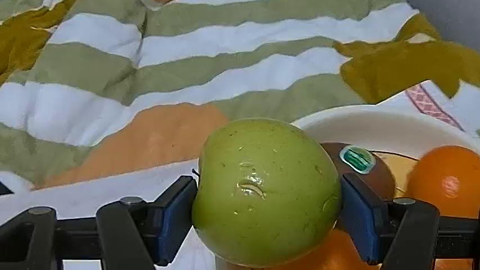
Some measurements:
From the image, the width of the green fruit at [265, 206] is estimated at 0.05m.
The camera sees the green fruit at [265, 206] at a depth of 0.12m.
